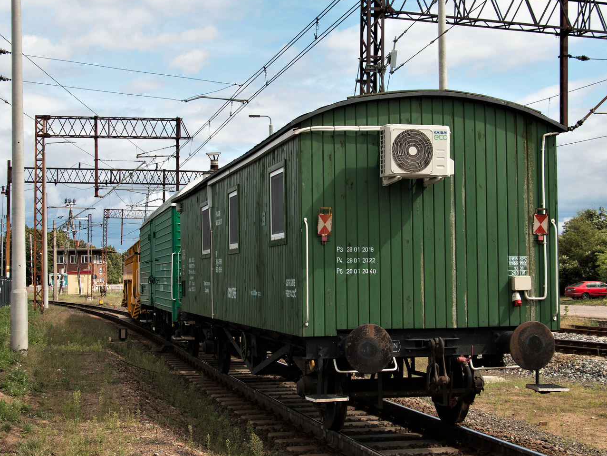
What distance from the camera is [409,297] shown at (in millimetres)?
6974

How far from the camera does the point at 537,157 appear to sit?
7.42m

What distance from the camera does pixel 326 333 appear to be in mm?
6723

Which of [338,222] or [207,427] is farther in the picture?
[207,427]

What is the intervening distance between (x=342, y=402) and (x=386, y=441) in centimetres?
84

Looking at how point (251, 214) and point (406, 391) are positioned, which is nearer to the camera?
point (406, 391)

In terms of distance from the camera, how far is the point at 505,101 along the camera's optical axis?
23.8ft

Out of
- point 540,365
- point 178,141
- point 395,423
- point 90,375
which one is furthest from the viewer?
point 178,141

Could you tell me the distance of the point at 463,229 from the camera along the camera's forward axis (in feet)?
23.4

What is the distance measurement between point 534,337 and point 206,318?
7168 mm

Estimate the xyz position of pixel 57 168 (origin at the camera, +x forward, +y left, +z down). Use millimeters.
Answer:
(32793, 12789, -3080)

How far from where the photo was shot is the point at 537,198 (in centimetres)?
738

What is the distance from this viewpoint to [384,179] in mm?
6840

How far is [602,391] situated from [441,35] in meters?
7.81

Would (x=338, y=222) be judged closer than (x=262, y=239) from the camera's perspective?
Yes

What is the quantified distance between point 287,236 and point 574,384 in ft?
22.0

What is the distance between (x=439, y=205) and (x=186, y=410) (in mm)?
5140

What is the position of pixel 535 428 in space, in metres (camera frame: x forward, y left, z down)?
(8.00, -2.89, 2.49)

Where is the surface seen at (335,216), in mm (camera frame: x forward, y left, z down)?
(6792, -345, -125)

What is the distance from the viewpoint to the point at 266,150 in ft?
26.3

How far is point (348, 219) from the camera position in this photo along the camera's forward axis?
6818 millimetres

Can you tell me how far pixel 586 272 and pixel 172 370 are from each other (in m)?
41.1

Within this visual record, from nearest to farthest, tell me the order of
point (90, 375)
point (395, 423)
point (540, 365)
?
point (540, 365) < point (395, 423) < point (90, 375)
